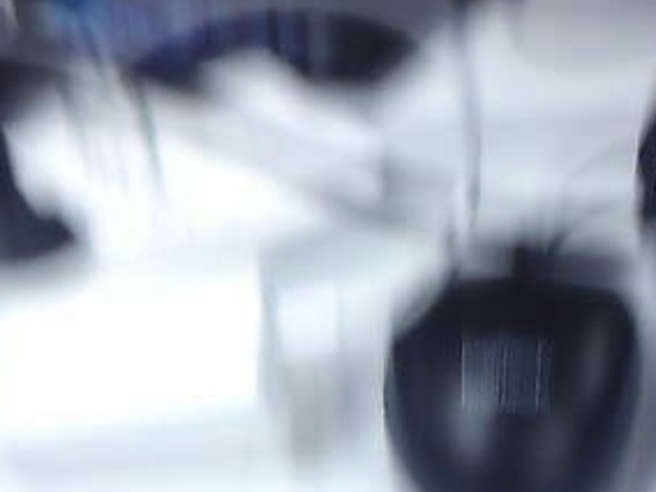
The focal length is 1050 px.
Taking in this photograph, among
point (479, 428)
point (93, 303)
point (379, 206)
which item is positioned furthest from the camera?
point (379, 206)

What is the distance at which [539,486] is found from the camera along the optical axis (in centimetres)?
22.4

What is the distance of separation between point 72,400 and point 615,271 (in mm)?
161

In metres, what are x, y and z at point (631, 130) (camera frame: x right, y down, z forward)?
(0.108, -0.041, 0.379)

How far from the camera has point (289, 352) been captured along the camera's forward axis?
29.5cm

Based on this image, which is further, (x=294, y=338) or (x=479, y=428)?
(x=294, y=338)

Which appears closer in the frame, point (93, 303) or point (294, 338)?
point (93, 303)

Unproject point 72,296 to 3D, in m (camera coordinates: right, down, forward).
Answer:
(-0.064, 0.013, 0.265)

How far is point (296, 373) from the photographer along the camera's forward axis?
0.287 m

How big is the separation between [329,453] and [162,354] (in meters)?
0.051

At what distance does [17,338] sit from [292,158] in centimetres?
15.2

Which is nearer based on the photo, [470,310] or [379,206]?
[470,310]

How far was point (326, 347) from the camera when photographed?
294 millimetres

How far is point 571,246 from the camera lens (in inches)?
12.69

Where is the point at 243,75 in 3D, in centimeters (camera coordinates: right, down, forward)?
(-3.5, -7.0, 43.6)

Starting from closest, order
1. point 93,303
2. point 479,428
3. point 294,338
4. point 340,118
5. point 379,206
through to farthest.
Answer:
point 479,428 → point 93,303 → point 294,338 → point 379,206 → point 340,118

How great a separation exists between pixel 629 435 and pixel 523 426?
3.0 centimetres

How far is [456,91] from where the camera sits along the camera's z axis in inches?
16.37

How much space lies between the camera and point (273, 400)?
24.0cm

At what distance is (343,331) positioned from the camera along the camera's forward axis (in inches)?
11.81

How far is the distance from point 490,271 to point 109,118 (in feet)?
0.695

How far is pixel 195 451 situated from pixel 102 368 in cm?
3.0

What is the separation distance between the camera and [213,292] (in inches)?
9.98
